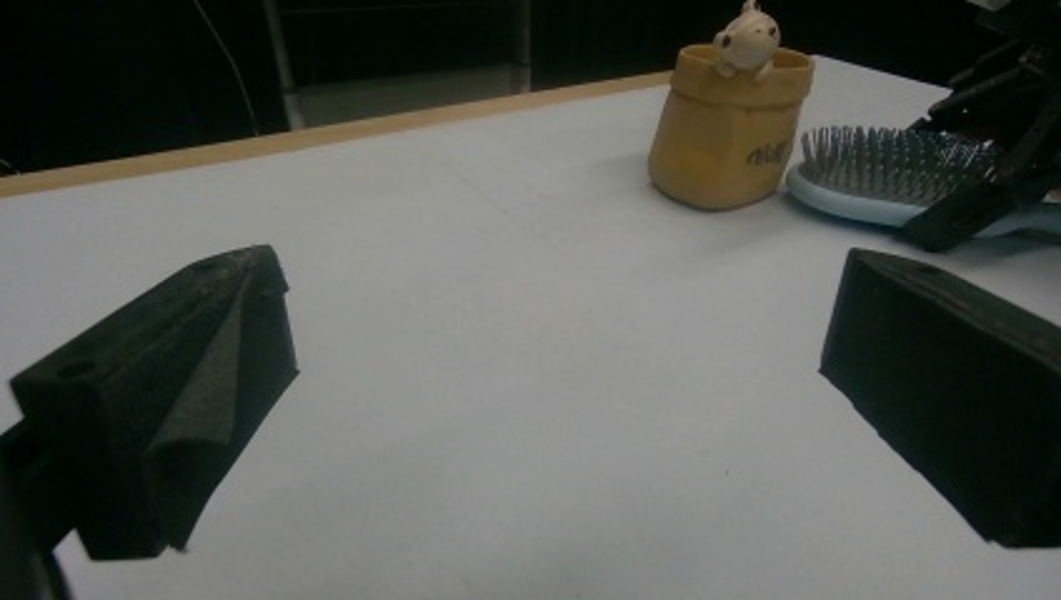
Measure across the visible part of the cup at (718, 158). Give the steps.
Physical span: about 7.2 cm
Edges: (705, 208), (742, 73)
Span in the image = sqrt((742 - 705)^2 + (208 - 73)^2) = 140 px
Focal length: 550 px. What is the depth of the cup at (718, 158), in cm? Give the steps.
Depth = focal length * physical span / span in the image = 550 * 7.2 / 140 = 28.3 cm
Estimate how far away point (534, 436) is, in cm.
18.1
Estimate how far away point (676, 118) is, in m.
0.303
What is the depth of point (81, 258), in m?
0.258
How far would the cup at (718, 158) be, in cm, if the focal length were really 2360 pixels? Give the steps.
Depth = focal length * physical span / span in the image = 2360 * 7.2 / 140 = 121.4 cm
